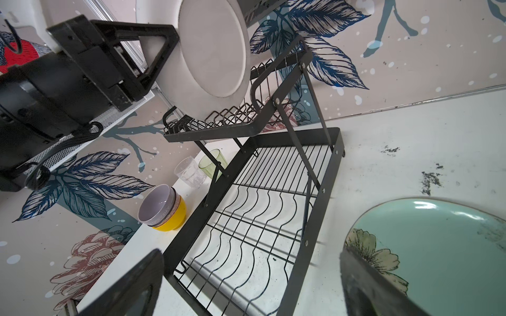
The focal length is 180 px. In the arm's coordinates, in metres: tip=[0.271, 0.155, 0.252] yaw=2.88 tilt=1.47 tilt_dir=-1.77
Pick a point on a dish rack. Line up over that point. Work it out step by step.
Dish rack: at (238, 255)
Going straight down, the gripper lands: below the picture
Error right in the picture ≈ -0.149 m
Error up in the picture ≈ 0.148 m
Picture right, in the arm's axes = (cos(yaw), sin(yaw)) = (cos(2.88), sin(2.88)) = (-0.966, 0.259)
Picture up, in the arm's axes = (-sin(yaw), cos(yaw)) = (-0.259, -0.966)
Move = error right · picture right + error up · picture up = -0.149 · (-0.966, 0.259) + 0.148 · (-0.259, -0.966) = (0.106, -0.182) m
Target = tip + move = (0.271, 0.155) + (0.106, -0.182) = (0.377, -0.027) m
Distance to move = √(0.106² + (-0.182)²) = 0.211 m
Lined up already (within 0.02 m)? 0.211 ≥ 0.02, so no
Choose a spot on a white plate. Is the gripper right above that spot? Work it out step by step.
White plate: at (203, 79)
Going straight down, the gripper lands: below the picture
Error right in the picture ≈ -0.037 m
Error up in the picture ≈ 0.204 m
Picture right, in the arm's axes = (cos(yaw), sin(yaw)) = (cos(2.88), sin(2.88)) = (-0.966, 0.259)
Picture up, in the arm's axes = (-sin(yaw), cos(yaw)) = (-0.259, -0.966)
Move = error right · picture right + error up · picture up = -0.037 · (-0.966, 0.259) + 0.204 · (-0.259, -0.966) = (-0.017, -0.207) m
Target = tip + move = (0.271, 0.155) + (-0.017, -0.207) = (0.254, -0.052) m
Distance to move = √((-0.017)² + (-0.207)²) = 0.208 m
Lined up (within 0.02 m)? 0.208 ≥ 0.02, so no
